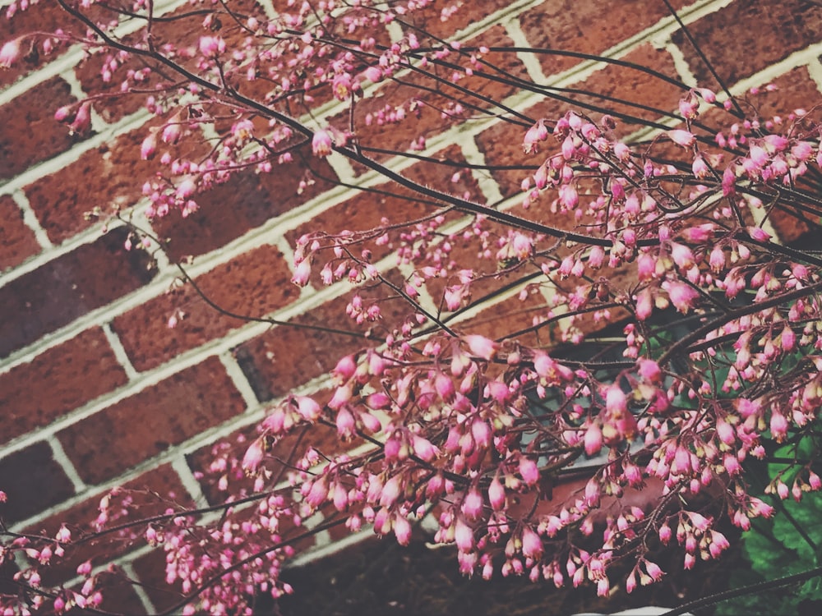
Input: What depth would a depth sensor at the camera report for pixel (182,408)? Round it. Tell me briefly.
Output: Pixel (182,408) lies at roughly 33 in from the camera.
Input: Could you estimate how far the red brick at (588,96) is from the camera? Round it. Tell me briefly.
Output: The distance between the lens and the red brick at (588,96) is 31 in.
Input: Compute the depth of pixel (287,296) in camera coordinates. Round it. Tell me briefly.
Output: In camera coordinates, pixel (287,296) has a depth of 33 in.
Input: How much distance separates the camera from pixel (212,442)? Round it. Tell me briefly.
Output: Pixel (212,442) sits 33 in from the camera.
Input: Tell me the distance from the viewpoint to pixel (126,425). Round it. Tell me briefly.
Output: Pixel (126,425) appears at a camera distance of 33 in.
